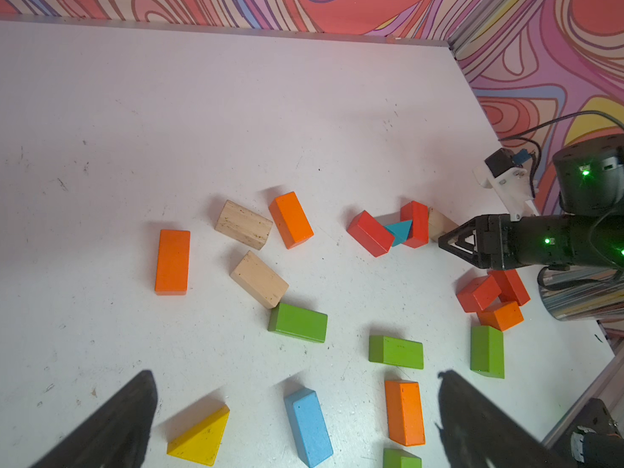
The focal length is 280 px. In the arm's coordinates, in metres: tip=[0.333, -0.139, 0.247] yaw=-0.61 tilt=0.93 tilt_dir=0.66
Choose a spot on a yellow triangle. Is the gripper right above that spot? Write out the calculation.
Yellow triangle: pixel (197, 445)
Spot straight below the gripper: (210, 366)
Error right in the picture ≈ -0.009 m
Error up in the picture ≈ -0.059 m
Picture right, in the arm's axes = (cos(yaw), sin(yaw)) = (cos(-0.61), sin(-0.61)) = (0.820, -0.573)
Picture up, in the arm's axes = (-sin(yaw), cos(yaw)) = (0.573, 0.820)
Move = error right * picture right + error up * picture up = -0.009 * (0.820, -0.573) + (-0.059) * (0.573, 0.820) = (-0.041, -0.043) m
Target = tip + move = (0.333, -0.139) + (-0.041, -0.043) = (0.292, -0.182) m
Distance to move = sqrt((-0.041)^2 + (-0.043)^2) = 0.059 m
Lined up (within 0.02 m)? 0.059 >= 0.02, so no
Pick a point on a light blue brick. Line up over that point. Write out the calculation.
Light blue brick: pixel (304, 412)
Spot straight below the gripper: (210, 366)
Error right in the picture ≈ 0.093 m
Error up in the picture ≈ -0.041 m
Picture right, in the arm's axes = (cos(yaw), sin(yaw)) = (cos(-0.61), sin(-0.61)) = (0.820, -0.573)
Picture up, in the arm's axes = (-sin(yaw), cos(yaw)) = (0.573, 0.820)
Move = error right * picture right + error up * picture up = 0.093 * (0.820, -0.573) + (-0.041) * (0.573, 0.820) = (0.053, -0.087) m
Target = tip + move = (0.333, -0.139) + (0.053, -0.087) = (0.386, -0.226) m
Distance to move = sqrt(0.053^2 + (-0.087)^2) = 0.102 m
Lined up before the move (within 0.02 m)? 0.102 >= 0.02, so no
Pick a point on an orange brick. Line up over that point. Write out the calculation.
Orange brick: pixel (287, 213)
Spot straight below the gripper: (210, 366)
Error right in the picture ≈ 0.073 m
Error up in the picture ≈ 0.162 m
Picture right, in the arm's axes = (cos(yaw), sin(yaw)) = (cos(-0.61), sin(-0.61)) = (0.820, -0.573)
Picture up, in the arm's axes = (-sin(yaw), cos(yaw)) = (0.573, 0.820)
Move = error right * picture right + error up * picture up = 0.073 * (0.820, -0.573) + 0.162 * (0.573, 0.820) = (0.153, 0.091) m
Target = tip + move = (0.333, -0.139) + (0.153, 0.091) = (0.486, -0.048) m
Distance to move = sqrt(0.153^2 + 0.091^2) = 0.178 m
Lined up before the move (within 0.02 m)? 0.178 >= 0.02, so no
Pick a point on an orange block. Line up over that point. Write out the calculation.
Orange block: pixel (174, 239)
Spot straight below the gripper: (210, 366)
Error right in the picture ≈ -0.052 m
Error up in the picture ≈ 0.113 m
Picture right, in the arm's axes = (cos(yaw), sin(yaw)) = (cos(-0.61), sin(-0.61)) = (0.820, -0.573)
Picture up, in the arm's axes = (-sin(yaw), cos(yaw)) = (0.573, 0.820)
Move = error right * picture right + error up * picture up = -0.052 * (0.820, -0.573) + 0.113 * (0.573, 0.820) = (0.022, 0.122) m
Target = tip + move = (0.333, -0.139) + (0.022, 0.122) = (0.355, -0.017) m
Distance to move = sqrt(0.022^2 + 0.122^2) = 0.124 m
Lined up before the move (within 0.02 m)? 0.124 >= 0.02, so no
